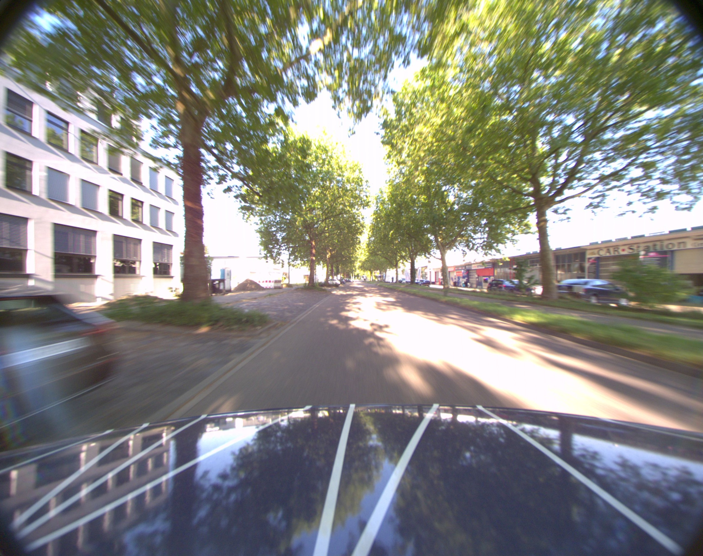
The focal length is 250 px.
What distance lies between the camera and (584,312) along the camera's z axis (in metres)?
8.70

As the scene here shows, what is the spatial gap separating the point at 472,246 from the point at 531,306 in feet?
78.9

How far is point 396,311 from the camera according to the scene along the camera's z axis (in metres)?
10.4

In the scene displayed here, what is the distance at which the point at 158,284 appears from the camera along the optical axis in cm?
2277

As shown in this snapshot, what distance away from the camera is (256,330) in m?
7.10

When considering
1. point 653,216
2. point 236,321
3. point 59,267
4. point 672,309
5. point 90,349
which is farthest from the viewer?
point 59,267

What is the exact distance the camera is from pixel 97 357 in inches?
106

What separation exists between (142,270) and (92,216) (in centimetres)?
536

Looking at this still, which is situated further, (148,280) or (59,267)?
(148,280)

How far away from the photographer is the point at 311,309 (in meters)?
13.3

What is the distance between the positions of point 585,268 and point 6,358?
36858 mm

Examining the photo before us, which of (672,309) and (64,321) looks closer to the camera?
(64,321)

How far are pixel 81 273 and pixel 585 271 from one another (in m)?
44.1

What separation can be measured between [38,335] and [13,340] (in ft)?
0.48

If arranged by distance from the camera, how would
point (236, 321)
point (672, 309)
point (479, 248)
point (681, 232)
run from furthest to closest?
point (479, 248) → point (681, 232) → point (672, 309) → point (236, 321)

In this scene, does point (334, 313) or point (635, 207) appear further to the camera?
point (635, 207)

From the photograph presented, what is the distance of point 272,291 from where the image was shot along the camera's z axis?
23981 millimetres

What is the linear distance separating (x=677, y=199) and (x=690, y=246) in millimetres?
11373

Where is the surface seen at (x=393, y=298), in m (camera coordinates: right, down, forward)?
(2.62, 1.16, 15.94)

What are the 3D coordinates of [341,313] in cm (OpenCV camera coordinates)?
(-53, 154, 1164)

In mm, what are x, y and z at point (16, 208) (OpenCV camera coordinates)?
(-17851, -3829, 13086)

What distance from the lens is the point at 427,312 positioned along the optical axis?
10007 millimetres

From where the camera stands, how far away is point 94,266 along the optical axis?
56.2 ft
